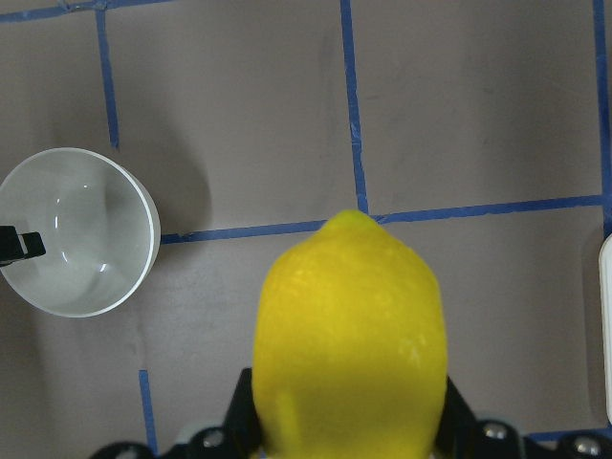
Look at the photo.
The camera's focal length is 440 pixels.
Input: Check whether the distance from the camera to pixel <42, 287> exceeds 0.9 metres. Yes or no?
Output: no
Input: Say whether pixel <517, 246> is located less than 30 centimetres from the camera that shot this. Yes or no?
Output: no
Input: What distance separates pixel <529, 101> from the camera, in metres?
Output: 0.427 metres
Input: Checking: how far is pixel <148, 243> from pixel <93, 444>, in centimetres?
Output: 23.4 centimetres
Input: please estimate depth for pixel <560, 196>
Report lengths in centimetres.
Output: 43.4 centimetres
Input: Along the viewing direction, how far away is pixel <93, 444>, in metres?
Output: 0.486 metres
